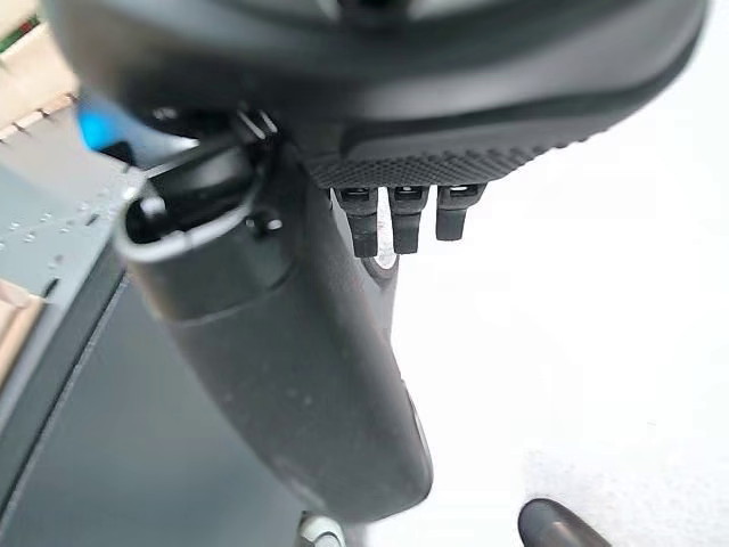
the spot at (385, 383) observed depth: 8.4 centimeters
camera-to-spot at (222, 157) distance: 5.4 centimeters
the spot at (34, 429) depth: 16.5 centimeters
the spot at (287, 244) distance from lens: 6.0 centimeters
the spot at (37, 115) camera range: 35.5 centimeters
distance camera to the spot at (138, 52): 4.4 centimeters
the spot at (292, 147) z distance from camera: 6.3 centimeters
